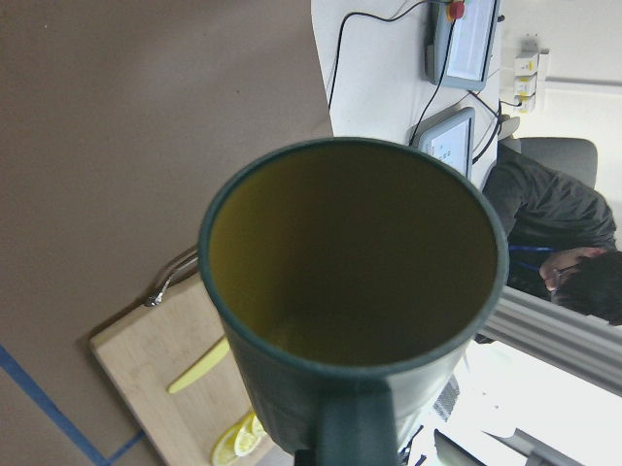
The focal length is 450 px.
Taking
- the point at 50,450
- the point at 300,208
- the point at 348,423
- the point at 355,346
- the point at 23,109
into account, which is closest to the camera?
the point at 348,423

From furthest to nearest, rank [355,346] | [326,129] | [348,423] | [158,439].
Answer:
[326,129] > [158,439] > [355,346] > [348,423]

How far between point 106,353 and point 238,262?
0.308 m

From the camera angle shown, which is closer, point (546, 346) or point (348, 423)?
point (348, 423)

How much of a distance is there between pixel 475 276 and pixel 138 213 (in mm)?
332

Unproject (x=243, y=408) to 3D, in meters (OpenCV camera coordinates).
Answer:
(-0.081, 0.206, 0.538)

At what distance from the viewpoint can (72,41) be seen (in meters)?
0.320

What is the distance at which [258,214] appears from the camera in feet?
0.456

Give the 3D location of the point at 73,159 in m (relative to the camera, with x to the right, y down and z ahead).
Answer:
(-0.180, -0.058, 0.342)

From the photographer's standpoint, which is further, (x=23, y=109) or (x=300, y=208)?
(x=23, y=109)

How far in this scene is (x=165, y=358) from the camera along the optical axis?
0.435 m

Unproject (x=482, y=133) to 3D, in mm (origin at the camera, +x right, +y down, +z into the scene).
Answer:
(404, -242, 1068)

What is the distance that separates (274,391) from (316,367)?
0.075 feet

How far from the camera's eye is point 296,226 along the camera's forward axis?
0.496ft

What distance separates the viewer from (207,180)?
1.426 feet

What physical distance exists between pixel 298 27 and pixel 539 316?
39.4 cm

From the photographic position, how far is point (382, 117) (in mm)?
784

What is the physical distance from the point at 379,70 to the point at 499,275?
2.283ft

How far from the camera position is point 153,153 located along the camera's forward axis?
387 mm

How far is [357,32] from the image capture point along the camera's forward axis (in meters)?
0.684

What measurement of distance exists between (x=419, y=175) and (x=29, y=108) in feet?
0.982

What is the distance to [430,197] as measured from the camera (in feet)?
0.434
